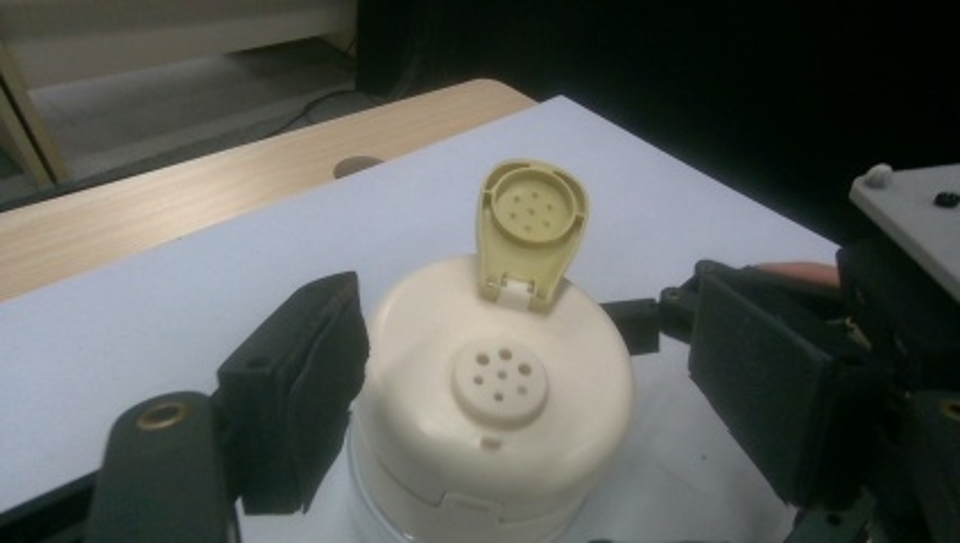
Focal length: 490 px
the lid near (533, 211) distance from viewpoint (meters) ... 0.146
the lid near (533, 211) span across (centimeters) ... 3.0
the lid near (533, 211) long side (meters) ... 0.045
